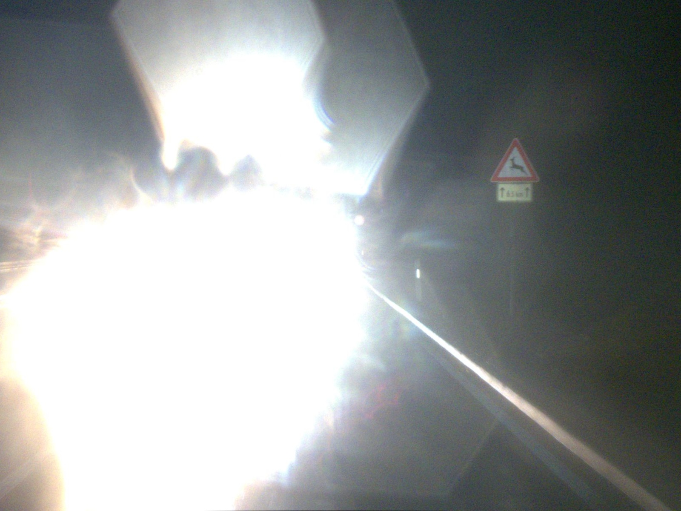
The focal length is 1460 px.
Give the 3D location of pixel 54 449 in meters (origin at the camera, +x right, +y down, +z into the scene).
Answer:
(-2.06, 1.39, 10.48)

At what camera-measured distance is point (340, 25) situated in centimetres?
4435

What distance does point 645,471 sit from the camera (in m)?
9.31

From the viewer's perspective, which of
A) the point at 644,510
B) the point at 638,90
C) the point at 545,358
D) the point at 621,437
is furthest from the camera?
the point at 638,90

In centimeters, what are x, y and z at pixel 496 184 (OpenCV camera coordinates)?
(260, -118, 2443)

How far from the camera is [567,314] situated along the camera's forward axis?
22.7 meters

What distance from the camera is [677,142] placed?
21.7 metres

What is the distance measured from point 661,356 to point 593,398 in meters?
1.37

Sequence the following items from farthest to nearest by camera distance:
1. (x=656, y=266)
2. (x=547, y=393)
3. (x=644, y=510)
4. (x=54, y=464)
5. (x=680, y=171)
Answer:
1. (x=656, y=266)
2. (x=680, y=171)
3. (x=547, y=393)
4. (x=54, y=464)
5. (x=644, y=510)

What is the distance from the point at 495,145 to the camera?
24473 mm

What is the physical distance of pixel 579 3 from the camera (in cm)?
2906

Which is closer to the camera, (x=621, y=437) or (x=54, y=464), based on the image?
(x=54, y=464)

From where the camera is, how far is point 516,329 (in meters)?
23.9

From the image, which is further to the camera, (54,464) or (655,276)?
(655,276)

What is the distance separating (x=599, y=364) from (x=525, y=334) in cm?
598

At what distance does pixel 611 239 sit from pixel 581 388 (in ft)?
36.7

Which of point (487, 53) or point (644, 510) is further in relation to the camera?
point (487, 53)

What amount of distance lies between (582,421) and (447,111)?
521 inches

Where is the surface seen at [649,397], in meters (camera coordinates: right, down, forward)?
(3.07, 1.40, 14.54)

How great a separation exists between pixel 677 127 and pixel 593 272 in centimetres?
359

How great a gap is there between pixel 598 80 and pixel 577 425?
19091 mm

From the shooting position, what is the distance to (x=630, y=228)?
2614cm

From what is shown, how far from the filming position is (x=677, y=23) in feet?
71.5
